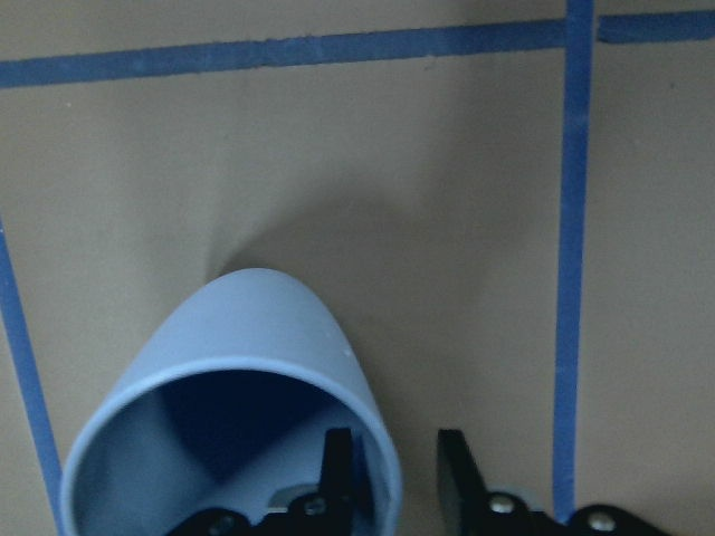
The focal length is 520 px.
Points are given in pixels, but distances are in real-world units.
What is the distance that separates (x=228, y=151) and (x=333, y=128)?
4.2 cm

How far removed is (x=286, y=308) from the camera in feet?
0.56

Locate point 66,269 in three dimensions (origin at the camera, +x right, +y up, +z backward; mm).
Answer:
(-124, -1, -216)

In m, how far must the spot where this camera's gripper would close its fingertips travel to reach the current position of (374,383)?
0.07

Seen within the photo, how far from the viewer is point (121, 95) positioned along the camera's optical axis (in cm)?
19.8

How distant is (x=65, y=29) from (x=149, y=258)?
9.1cm

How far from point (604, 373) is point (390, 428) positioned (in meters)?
0.10

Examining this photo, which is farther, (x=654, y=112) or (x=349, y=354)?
(x=654, y=112)

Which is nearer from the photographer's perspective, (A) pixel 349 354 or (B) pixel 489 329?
(A) pixel 349 354

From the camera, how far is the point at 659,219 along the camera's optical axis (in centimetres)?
20.6

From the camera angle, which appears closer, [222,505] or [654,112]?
[222,505]

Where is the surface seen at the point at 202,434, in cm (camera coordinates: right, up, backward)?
(-5.7, -6.0, -18.6)

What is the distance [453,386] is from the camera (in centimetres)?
22.6

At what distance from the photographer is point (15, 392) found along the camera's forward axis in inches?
9.10

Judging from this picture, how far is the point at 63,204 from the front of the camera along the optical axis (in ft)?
0.69

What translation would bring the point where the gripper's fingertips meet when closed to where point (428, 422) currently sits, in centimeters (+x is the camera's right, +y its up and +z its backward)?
(1.8, -1.1, -7.0)

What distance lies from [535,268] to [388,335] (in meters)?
0.07

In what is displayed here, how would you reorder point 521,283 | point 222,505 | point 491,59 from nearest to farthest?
point 222,505 < point 491,59 < point 521,283

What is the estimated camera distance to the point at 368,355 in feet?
0.73

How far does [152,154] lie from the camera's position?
20.3cm

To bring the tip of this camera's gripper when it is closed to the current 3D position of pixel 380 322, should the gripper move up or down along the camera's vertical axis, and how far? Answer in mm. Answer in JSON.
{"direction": "up", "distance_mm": 35}

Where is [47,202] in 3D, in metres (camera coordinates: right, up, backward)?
(-0.128, 0.026, -0.209)

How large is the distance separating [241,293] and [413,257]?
7.2 cm

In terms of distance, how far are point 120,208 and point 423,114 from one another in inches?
4.99

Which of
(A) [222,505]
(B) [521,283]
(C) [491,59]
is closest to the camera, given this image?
(A) [222,505]

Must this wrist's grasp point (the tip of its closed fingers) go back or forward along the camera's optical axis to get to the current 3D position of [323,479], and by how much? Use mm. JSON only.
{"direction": "back", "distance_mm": 33}

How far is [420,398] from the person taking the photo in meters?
0.23
